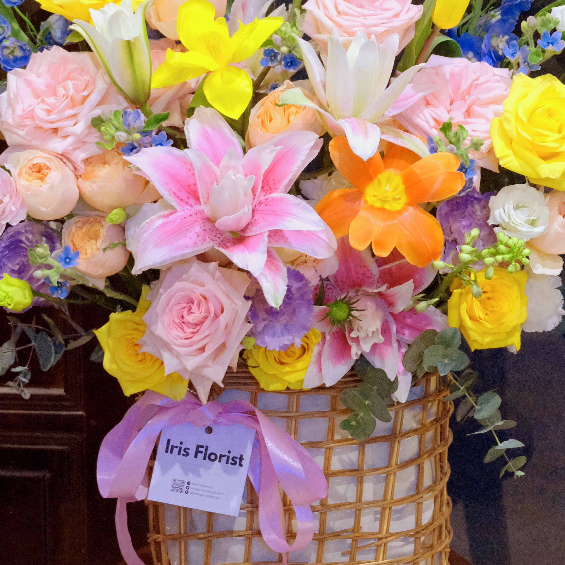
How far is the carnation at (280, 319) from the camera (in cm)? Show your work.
Edges: (287, 268), (286, 348)
Physical span: about 6.7 cm
Span in the image = sqrt((287 - 286)^2 + (348 - 268)^2) = 80 px
Focal length: about 3030 px
Depth = focal length * physical span / span in the image = 3030 * 6.7 / 80 = 253.8 cm
